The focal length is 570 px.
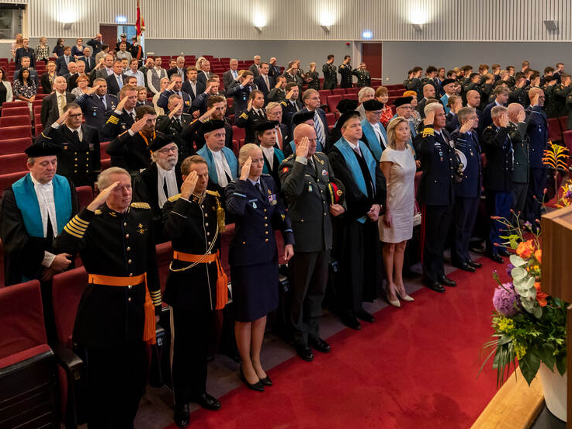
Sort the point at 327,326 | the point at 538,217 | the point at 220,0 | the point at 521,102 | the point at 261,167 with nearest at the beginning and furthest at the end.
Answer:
the point at 261,167 → the point at 327,326 → the point at 538,217 → the point at 521,102 → the point at 220,0

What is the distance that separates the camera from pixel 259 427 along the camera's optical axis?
3.08m

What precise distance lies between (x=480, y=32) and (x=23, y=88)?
12.1 metres

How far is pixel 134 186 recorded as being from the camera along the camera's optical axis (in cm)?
395

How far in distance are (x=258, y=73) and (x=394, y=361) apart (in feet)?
28.1

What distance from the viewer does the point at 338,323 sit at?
4392 mm

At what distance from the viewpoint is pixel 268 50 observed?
67.9 feet

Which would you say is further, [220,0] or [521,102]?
[220,0]

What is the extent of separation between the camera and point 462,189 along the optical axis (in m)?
5.24

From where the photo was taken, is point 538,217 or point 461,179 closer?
point 461,179

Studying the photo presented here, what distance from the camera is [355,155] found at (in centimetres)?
428

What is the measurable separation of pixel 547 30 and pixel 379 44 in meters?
5.48

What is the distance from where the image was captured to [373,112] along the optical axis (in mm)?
4987

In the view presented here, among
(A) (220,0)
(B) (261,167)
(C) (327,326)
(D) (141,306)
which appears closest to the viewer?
(D) (141,306)

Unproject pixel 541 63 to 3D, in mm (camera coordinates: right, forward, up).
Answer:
(6796, 15234, 4028)

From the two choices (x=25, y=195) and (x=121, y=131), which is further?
(x=121, y=131)

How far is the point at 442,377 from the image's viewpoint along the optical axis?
3578 millimetres

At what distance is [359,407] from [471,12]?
1521 cm

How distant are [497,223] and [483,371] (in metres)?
2.39

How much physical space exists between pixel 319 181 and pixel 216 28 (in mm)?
17302

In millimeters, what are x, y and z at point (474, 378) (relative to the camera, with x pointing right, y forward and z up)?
(1172, 3555, -1017)

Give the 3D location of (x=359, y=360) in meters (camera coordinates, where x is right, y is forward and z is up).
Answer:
(0.49, 3.80, -0.97)

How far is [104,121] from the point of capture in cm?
679
